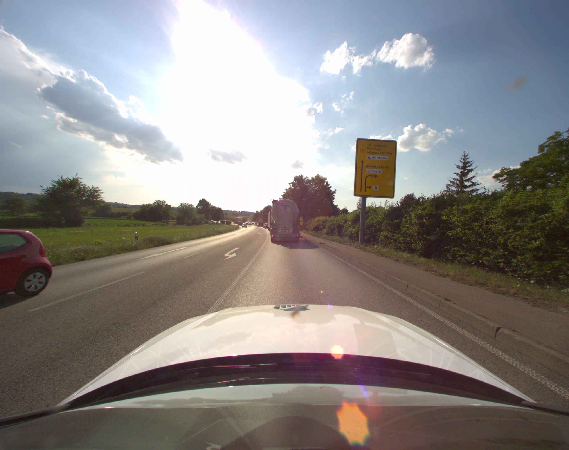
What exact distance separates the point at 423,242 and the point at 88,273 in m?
11.3

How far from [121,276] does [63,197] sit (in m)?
44.9

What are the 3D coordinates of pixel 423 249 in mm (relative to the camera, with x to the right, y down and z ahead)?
(5031, 965, 7958)

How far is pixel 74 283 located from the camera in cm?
552

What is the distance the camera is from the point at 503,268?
5.33 metres

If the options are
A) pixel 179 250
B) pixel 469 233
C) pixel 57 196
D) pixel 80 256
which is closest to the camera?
pixel 80 256

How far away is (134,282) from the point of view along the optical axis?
5.69 meters

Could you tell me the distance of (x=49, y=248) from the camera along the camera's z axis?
494 centimetres

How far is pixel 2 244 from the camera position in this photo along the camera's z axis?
442 cm

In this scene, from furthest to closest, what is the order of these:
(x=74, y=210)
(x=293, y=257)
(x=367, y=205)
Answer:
(x=74, y=210) > (x=367, y=205) > (x=293, y=257)

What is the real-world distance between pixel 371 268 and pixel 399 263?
130 centimetres

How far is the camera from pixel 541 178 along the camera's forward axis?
27.2 metres

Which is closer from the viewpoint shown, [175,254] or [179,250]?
[175,254]

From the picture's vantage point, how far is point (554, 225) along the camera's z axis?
4.47 metres

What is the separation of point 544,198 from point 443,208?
2.59 meters

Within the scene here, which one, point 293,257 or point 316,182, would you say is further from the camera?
point 316,182

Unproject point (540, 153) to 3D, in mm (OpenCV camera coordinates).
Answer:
(33690, -9263, 28492)

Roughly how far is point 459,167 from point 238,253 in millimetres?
38590

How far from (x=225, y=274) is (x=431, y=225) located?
7302 mm

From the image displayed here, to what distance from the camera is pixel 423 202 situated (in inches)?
361

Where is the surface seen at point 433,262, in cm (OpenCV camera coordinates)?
(460, 119, 675)

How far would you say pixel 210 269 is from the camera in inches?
284

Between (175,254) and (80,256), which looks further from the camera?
(175,254)
